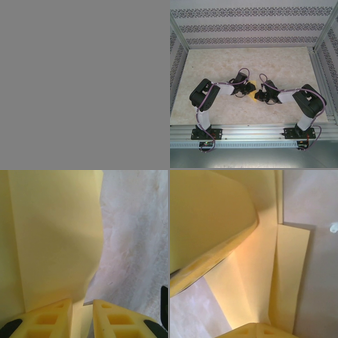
From where the picture was taken, the spot at column 208, row 313 is about 14.0 centimeters away.
From where the picture was taken, the paper near column 252, row 280 is about 9.5 centimeters away.
From where the picture was taken, the spot at column 228, row 267 is about 10.9 centimeters away.
From where the picture was taken, the spot at column 271, row 178 is about 7.8 centimeters away.
From where the picture was taken, the spot at column 289, row 264 is about 7.7 centimeters away.
From where the picture was taken, the spot at column 322, row 337 is about 7.0 centimeters away.
In camera coordinates, the spot at column 278, row 181 has a depth of 7.6 centimeters.
